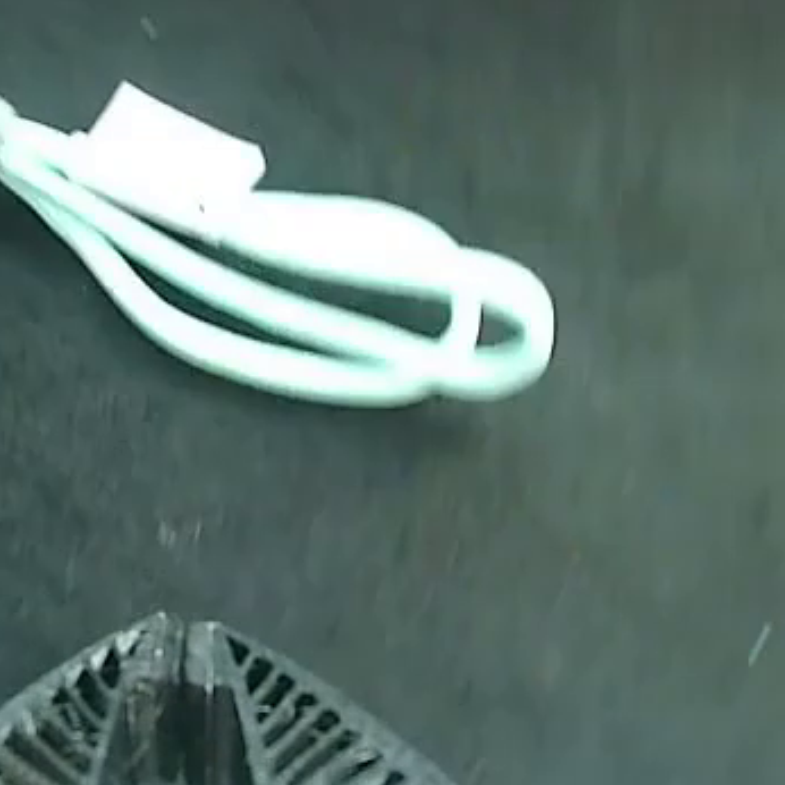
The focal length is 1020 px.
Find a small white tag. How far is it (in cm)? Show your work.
Position in the image: (141, 141)
Opposite edges: (96, 120), (243, 192)
Apparent size = √((243 - 96)² + (192 - 120)²) = 164 px
Physical size ≈ 3.5 cm
Distance from the camera = focal length · physical size / apparent size = 1020 · 3.5 / 164 = 21.8 cm
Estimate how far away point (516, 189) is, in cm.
22.2
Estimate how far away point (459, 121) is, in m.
0.227
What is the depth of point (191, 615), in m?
0.178
